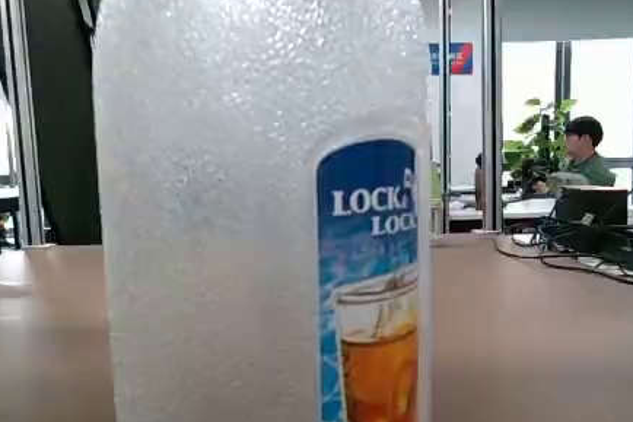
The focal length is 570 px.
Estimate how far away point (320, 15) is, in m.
0.119
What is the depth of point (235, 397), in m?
0.125
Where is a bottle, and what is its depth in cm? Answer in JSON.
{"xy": [266, 240], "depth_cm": 12.0}
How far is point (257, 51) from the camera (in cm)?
11.6
